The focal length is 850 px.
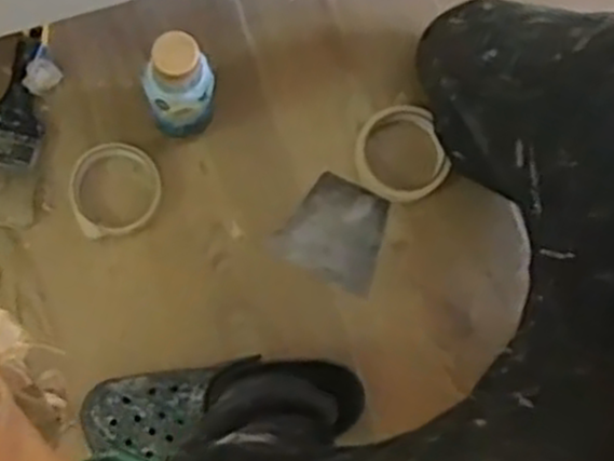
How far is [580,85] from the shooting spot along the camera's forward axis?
66.3 cm

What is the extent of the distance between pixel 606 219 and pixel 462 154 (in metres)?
0.22

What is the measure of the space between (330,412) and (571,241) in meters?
0.24

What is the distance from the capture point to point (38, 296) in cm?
81.9

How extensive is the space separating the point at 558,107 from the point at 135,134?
0.41 m

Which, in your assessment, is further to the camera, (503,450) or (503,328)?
(503,328)

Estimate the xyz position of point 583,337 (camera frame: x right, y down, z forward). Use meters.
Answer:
(0.165, 0.064, 0.530)

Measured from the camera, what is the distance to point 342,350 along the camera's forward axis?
826 millimetres

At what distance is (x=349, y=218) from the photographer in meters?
0.86

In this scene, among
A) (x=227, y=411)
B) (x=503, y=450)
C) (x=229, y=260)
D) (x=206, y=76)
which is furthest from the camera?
(x=229, y=260)

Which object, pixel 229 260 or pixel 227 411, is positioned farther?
pixel 229 260

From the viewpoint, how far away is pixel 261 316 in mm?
827

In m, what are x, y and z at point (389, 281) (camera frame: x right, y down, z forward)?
(0.080, 0.050, 0.852)

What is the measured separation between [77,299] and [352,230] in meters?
0.28

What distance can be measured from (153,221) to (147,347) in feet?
0.41

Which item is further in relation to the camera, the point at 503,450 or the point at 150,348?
the point at 150,348

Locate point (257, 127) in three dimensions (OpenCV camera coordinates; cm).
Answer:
(-5.1, -10.5, 87.2)

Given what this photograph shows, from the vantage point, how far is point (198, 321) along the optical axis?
823mm

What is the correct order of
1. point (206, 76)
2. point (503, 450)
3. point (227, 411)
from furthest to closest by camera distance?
1. point (206, 76)
2. point (227, 411)
3. point (503, 450)

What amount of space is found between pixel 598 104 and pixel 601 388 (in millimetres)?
234

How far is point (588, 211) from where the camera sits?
59.6 centimetres

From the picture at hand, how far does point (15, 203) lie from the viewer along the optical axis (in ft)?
2.62

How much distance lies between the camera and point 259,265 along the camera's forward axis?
2.760ft
